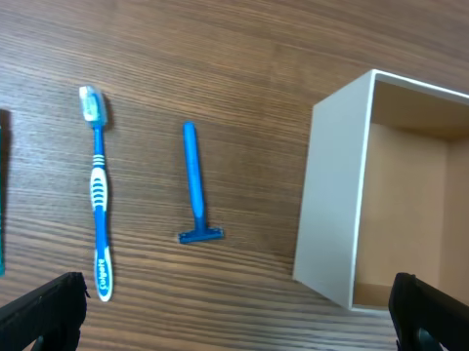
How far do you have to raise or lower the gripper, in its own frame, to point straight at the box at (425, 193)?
109 mm down
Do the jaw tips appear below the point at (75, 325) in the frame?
No
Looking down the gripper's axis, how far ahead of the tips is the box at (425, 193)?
About 253 mm
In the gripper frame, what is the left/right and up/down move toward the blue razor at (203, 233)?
33 mm left, 107 mm down
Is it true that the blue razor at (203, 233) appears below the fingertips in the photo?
No
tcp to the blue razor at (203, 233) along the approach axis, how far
About 173 mm
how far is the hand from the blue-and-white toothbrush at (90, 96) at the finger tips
About 244 mm
